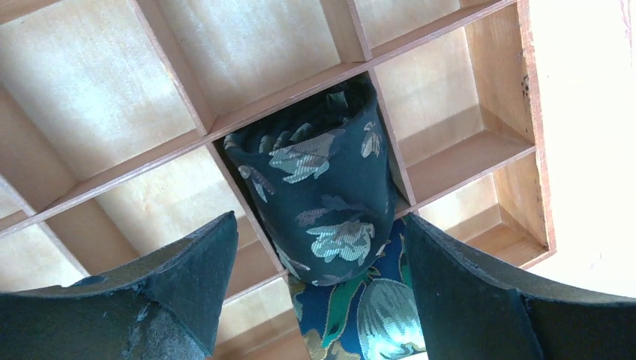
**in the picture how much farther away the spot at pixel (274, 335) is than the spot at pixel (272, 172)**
128 mm.

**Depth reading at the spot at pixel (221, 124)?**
159 mm.

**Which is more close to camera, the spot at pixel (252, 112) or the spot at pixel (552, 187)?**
The spot at pixel (252, 112).

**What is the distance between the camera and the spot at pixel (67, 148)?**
178 mm.

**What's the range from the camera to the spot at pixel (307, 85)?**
165 mm.

